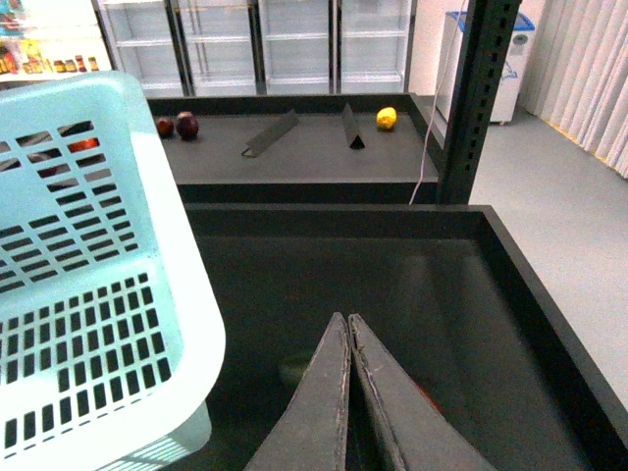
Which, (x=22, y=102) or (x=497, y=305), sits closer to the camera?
(x=22, y=102)

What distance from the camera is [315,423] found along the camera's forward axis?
0.209 ft

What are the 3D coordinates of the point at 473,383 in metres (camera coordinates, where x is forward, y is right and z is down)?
(0.534, 0.219, 0.196)

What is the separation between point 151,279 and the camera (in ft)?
1.275

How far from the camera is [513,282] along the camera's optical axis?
0.633 metres

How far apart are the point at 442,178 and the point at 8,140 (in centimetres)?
71.4

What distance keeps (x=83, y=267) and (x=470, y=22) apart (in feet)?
2.178

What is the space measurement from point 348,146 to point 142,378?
0.997 m

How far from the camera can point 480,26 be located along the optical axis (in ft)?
2.047

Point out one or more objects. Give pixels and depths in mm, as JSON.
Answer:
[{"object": "dark bin", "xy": [510, 285], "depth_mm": 643}]

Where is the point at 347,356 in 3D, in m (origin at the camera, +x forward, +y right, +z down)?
(0.081, 0.007, 0.024)

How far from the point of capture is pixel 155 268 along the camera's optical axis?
0.397m

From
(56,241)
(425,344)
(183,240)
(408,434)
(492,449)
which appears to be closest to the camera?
(408,434)

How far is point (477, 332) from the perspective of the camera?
2.007 ft

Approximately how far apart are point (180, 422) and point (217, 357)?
26 mm

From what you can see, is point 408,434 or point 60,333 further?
point 60,333

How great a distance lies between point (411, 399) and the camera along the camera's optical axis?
0.069m

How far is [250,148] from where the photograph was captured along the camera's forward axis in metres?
1.195
